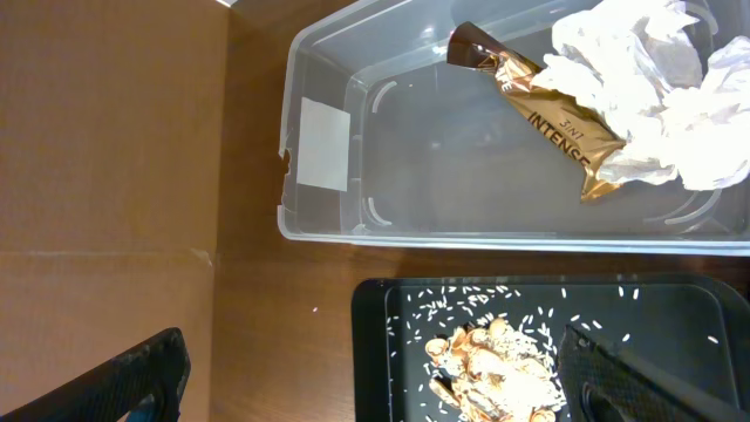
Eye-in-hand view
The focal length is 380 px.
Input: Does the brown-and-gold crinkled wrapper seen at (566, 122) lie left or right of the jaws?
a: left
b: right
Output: b
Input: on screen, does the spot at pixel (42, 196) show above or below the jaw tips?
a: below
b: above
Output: b
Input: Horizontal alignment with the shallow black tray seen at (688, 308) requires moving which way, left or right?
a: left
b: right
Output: b
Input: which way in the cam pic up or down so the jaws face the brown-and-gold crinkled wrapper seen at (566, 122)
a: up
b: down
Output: a
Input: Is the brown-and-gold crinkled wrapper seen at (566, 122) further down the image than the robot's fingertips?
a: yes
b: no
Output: b
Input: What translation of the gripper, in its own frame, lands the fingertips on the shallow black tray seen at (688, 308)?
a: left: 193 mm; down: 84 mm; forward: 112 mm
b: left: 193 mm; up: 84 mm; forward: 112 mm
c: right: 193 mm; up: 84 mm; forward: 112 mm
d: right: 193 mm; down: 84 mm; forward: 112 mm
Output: d
